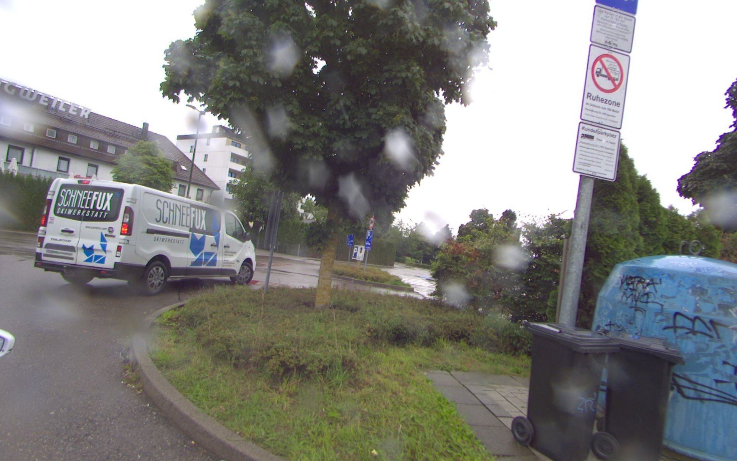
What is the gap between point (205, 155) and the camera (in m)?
76.8

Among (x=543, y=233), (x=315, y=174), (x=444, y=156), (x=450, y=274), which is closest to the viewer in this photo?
(x=315, y=174)

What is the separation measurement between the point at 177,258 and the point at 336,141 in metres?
4.91

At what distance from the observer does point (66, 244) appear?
255 inches

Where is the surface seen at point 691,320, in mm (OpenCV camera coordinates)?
(2577, 616, 3033)

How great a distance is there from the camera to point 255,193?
32836 mm

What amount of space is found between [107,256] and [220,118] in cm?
334

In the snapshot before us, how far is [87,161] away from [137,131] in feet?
31.6

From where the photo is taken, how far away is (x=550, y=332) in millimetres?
5999

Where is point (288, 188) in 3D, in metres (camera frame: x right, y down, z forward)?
(-1.26, -0.78, 5.89)

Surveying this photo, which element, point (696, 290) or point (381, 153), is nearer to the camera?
point (696, 290)

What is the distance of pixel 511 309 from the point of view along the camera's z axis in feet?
26.1

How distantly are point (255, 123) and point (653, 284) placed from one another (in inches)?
176

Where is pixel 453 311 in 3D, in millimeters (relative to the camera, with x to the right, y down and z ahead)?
(1849, 1498, 8379)

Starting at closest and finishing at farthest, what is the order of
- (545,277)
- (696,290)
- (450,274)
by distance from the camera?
(696,290)
(545,277)
(450,274)

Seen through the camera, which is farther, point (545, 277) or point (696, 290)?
point (545, 277)

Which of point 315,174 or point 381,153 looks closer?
point 381,153

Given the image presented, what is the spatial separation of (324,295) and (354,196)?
5.38 ft

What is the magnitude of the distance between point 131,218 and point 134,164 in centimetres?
2278

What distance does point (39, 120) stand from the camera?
3827 cm

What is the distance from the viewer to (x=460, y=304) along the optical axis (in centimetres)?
886

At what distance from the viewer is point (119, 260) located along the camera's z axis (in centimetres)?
640

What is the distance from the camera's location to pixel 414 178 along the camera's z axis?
17.5 feet
